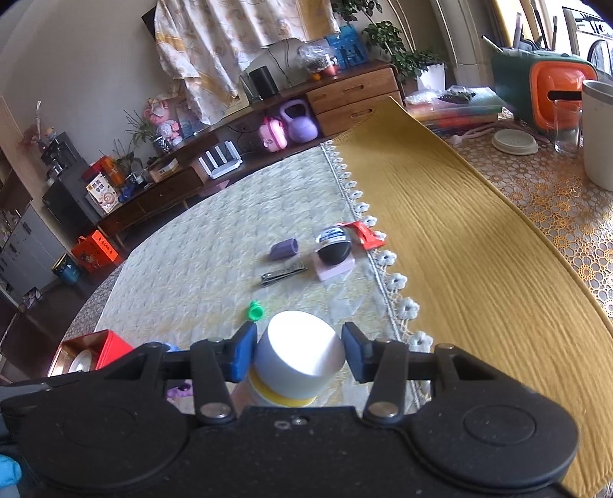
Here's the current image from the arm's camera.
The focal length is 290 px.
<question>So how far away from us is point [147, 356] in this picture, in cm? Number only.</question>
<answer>7.9</answer>
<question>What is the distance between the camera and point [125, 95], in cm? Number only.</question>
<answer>156.9</answer>
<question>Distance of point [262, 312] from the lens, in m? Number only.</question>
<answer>0.299</answer>
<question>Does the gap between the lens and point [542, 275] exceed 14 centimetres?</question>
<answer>Yep</answer>
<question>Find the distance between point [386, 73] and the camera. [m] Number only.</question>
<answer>1.232</answer>
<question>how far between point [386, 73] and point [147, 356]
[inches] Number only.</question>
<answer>64.1</answer>
